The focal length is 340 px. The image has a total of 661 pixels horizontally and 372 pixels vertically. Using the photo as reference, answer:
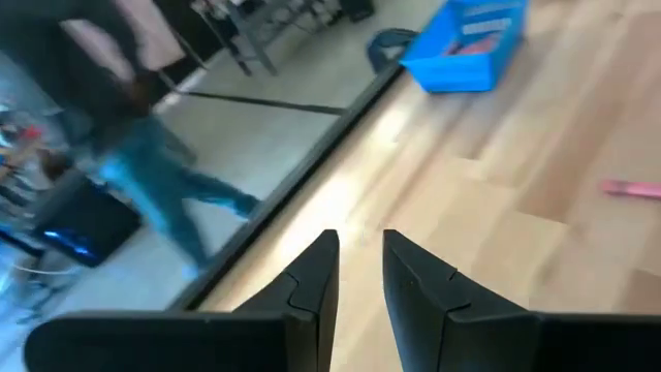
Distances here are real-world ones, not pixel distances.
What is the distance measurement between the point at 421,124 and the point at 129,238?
2740mm

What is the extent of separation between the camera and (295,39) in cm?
383.4

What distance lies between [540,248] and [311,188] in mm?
260

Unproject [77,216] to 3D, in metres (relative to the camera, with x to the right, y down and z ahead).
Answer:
(-1.793, 0.195, 2.329)

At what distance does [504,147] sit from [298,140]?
2032mm

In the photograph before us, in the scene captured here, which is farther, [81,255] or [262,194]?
[81,255]

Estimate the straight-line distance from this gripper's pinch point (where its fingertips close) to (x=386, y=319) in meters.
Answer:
0.182

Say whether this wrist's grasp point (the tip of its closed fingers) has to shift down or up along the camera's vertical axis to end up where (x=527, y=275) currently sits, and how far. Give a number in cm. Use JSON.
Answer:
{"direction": "down", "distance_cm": 4.3}

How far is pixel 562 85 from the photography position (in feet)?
1.125

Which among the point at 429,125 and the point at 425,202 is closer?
the point at 425,202

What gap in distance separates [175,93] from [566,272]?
491.7 cm

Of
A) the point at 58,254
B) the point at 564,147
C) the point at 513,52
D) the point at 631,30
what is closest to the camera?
the point at 564,147

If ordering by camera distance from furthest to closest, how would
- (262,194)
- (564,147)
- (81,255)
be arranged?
(81,255) → (262,194) → (564,147)

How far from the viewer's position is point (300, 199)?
0.422 meters

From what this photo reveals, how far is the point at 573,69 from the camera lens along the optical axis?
0.349m

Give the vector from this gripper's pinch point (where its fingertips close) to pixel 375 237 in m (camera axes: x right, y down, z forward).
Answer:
(0.032, 0.028, 0.218)

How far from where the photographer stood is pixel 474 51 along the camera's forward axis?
1.422ft

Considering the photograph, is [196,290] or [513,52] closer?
[196,290]

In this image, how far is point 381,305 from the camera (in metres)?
0.277

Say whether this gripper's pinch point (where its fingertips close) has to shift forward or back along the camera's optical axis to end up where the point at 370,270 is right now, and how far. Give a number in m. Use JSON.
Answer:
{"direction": "forward", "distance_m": 0.196}

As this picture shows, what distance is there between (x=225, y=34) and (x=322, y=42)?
102.2 centimetres

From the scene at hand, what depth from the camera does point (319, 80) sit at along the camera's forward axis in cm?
279.7

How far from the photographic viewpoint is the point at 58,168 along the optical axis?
245.6cm

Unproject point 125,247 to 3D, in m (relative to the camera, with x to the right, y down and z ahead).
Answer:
(-1.539, 0.436, 2.464)

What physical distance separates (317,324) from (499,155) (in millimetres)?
323

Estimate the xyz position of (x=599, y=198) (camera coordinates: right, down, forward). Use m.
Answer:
(0.202, 0.008, 0.250)

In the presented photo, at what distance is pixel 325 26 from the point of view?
3.661 m
